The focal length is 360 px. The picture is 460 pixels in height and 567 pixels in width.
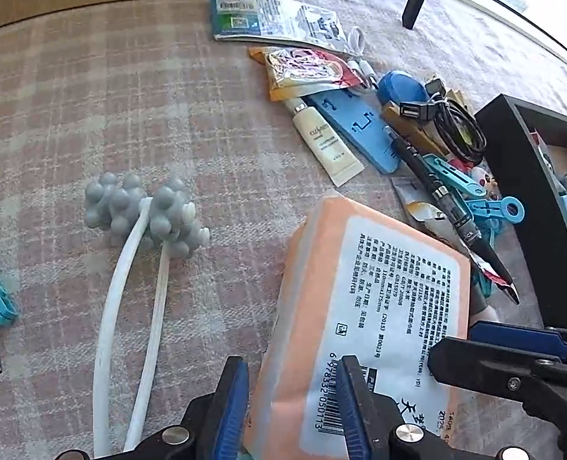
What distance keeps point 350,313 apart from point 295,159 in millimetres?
102

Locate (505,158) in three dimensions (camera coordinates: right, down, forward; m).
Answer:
(0.187, -0.066, 0.257)

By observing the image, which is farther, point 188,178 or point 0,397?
point 188,178

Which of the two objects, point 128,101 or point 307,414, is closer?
point 307,414

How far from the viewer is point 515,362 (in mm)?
112

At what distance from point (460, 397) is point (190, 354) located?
172 millimetres

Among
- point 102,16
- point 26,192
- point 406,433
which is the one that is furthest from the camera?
point 102,16

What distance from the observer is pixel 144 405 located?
0.130 m

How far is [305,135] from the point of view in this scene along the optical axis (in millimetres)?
211

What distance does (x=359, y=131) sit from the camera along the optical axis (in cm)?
22.8

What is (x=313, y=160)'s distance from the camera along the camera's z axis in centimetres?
20.9

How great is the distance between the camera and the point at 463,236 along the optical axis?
0.707 feet

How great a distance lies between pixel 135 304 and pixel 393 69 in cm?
26.8

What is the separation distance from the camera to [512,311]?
0.234m

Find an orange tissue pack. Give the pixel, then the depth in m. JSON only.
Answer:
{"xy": [357, 310], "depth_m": 0.140}

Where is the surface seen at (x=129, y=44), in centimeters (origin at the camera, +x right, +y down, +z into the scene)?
(-9.9, -12.3, 19.4)

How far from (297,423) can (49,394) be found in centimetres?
10.9

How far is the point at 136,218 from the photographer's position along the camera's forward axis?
0.134 m
